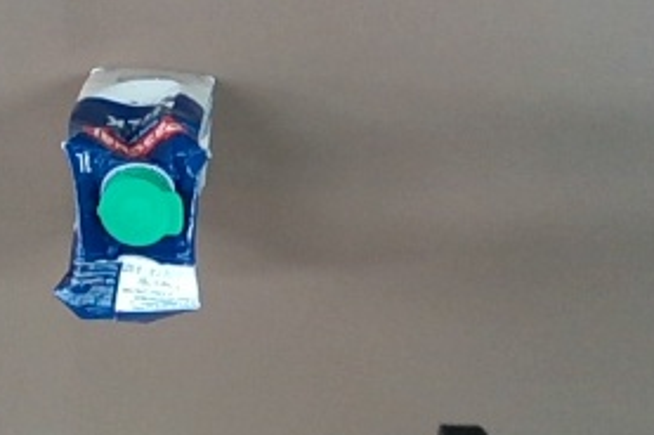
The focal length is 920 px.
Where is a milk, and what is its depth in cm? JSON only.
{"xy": [135, 216], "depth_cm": 37.4}
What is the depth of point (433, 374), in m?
0.604
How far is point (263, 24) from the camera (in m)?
0.554
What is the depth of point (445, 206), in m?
0.580
